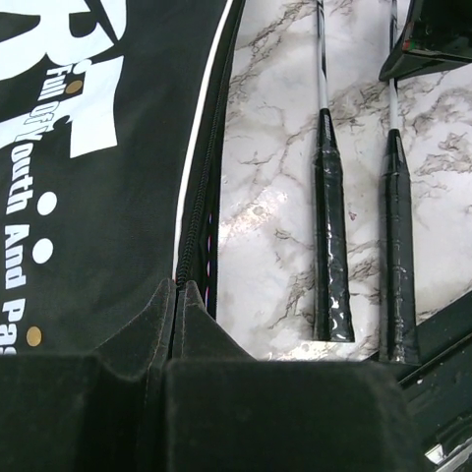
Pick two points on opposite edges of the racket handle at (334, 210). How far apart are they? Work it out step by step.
Physical span ≈ 18.3 cm
Endpoints: (334, 129), (334, 340)
Span in the image = 340 − 129 = 211 px
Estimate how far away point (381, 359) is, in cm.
31.2
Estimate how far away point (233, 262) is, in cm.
32.3
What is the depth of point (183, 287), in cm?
13.8
